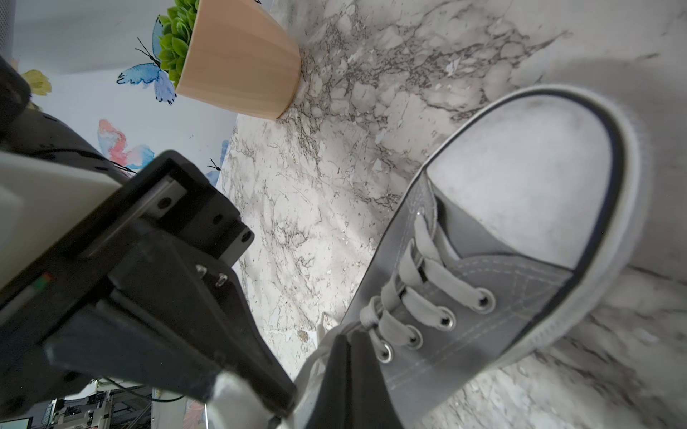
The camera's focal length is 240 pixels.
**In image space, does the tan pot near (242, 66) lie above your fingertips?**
Yes

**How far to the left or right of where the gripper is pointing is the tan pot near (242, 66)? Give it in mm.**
Left 119 millimeters

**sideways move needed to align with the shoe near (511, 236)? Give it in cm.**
Right 5.9 centimeters

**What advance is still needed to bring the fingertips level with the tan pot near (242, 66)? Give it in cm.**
About 24.8 centimeters

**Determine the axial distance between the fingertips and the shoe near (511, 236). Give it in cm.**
About 1.2 centimeters

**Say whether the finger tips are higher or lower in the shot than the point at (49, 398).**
Higher

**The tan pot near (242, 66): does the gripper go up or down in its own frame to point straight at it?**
Up

